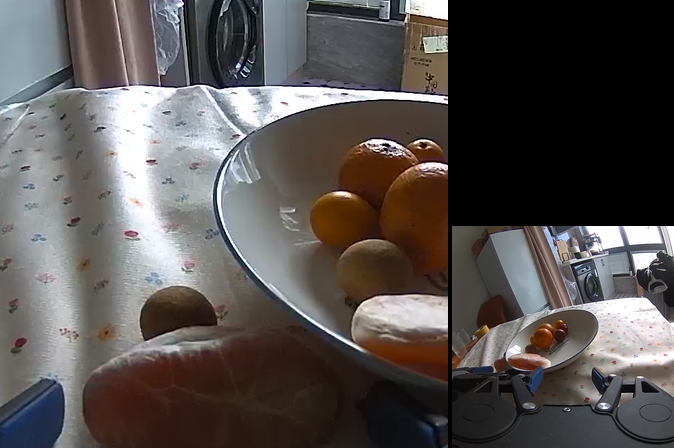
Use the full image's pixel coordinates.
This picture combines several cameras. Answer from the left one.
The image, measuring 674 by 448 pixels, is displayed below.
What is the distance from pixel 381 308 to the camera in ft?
0.41

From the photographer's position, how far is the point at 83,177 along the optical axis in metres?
0.28

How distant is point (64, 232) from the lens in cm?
24.3

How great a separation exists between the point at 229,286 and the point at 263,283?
0.06 m

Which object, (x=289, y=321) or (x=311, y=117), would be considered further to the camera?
(x=311, y=117)

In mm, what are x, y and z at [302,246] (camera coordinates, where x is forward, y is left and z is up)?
(204, -31, -9)

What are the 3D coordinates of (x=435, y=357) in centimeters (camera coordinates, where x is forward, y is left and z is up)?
(11.1, -5.0, -3.1)

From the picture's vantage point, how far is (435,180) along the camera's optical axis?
0.18 m

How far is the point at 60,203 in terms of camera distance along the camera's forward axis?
268 millimetres

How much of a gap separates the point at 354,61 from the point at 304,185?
2581mm

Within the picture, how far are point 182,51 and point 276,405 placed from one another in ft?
5.00

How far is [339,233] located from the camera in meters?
0.20

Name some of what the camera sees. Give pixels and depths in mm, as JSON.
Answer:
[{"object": "small brown fruit", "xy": [176, 313], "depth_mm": 161}, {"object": "white bowl", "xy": [251, 190], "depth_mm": 206}, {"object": "peeled orange segment", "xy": [213, 400], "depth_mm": 133}]

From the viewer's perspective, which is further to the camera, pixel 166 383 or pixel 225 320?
pixel 225 320

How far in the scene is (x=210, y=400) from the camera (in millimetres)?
133

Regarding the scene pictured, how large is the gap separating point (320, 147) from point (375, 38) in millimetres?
2505

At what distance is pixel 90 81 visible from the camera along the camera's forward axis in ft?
3.65

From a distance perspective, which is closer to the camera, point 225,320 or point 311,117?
point 225,320
